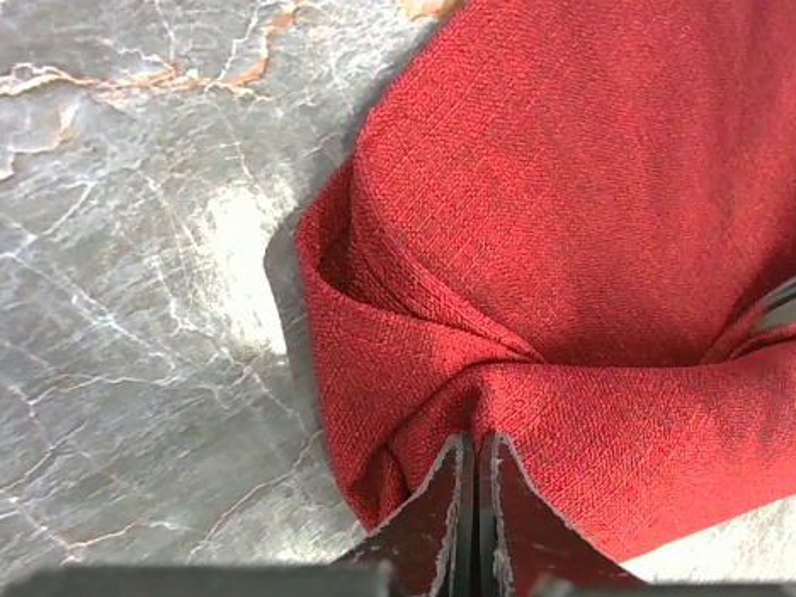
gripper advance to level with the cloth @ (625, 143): 0.084 m
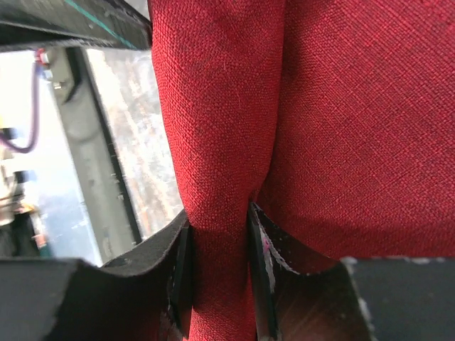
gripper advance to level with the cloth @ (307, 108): 0.014 m
